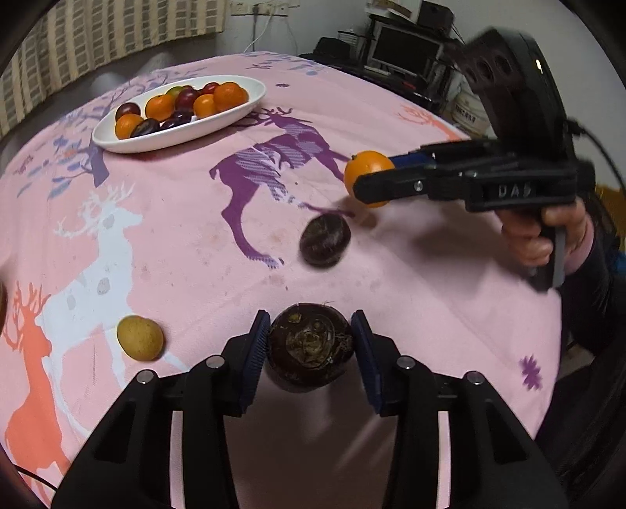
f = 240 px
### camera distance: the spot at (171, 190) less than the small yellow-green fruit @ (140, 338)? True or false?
False

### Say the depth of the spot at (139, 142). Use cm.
17.4 centimeters

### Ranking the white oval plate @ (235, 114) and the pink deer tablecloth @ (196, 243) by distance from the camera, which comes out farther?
The white oval plate

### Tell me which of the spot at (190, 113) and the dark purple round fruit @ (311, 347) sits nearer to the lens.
The dark purple round fruit @ (311, 347)

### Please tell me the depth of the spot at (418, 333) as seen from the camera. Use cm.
13.5 centimeters

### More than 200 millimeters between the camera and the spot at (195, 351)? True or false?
False

